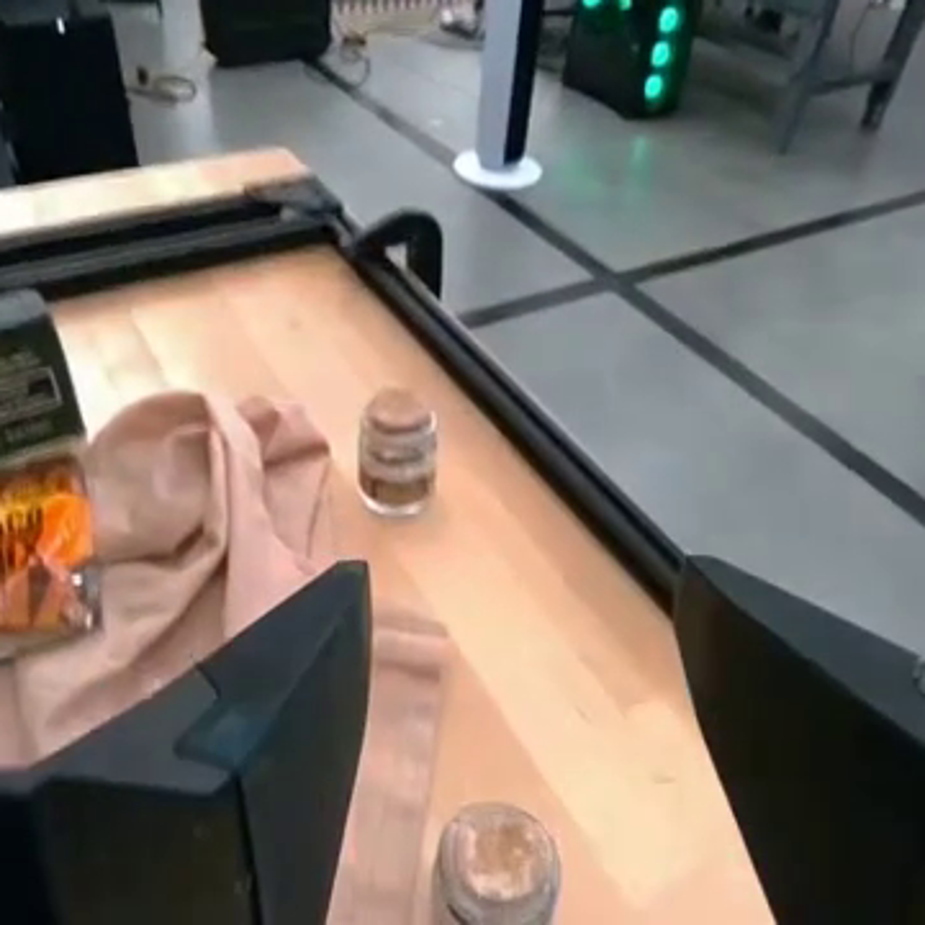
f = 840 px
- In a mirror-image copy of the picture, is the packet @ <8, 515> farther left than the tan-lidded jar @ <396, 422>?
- No
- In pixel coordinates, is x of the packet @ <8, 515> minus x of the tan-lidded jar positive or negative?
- Negative
